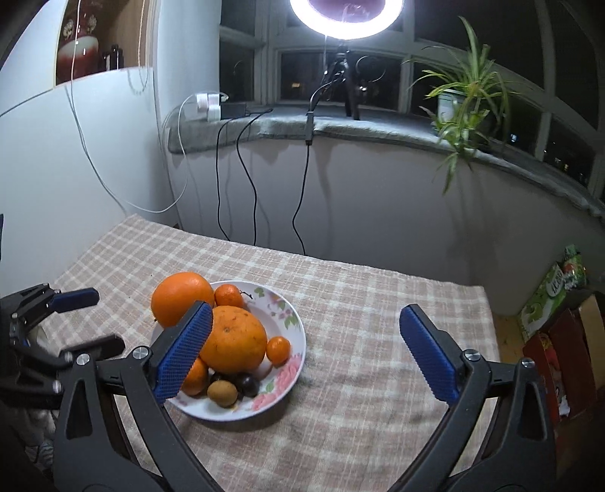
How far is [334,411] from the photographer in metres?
0.184

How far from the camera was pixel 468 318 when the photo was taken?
0.872 ft

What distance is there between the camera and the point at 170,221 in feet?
2.207

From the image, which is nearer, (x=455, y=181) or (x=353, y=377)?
(x=353, y=377)

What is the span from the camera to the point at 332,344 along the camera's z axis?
0.253 m

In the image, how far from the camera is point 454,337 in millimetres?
244

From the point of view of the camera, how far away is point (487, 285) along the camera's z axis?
492 mm

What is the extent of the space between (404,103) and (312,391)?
1.203 m

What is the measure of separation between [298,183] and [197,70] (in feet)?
1.837

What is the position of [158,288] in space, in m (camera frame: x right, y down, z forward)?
(-0.158, 0.054, 0.213)

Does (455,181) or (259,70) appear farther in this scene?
(259,70)

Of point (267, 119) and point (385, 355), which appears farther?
point (267, 119)

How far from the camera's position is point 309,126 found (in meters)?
0.408

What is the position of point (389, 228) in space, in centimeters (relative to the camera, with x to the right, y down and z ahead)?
(19.3, -2.4, 50.2)

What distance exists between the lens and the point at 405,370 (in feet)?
0.712

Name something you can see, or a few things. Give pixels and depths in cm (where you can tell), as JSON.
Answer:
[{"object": "brown kiwi-like fruit", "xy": [223, 394], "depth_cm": 16.3}, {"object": "checked tablecloth", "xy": [378, 340], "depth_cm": 25.4}, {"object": "potted plant", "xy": [465, 98]}, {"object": "flowered white plate", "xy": [291, 363], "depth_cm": 20.6}, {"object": "dark round fruit", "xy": [248, 383], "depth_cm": 17.9}, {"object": "ring light", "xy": [346, 19]}]

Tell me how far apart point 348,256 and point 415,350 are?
49.8cm

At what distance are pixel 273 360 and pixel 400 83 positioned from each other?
123.7cm
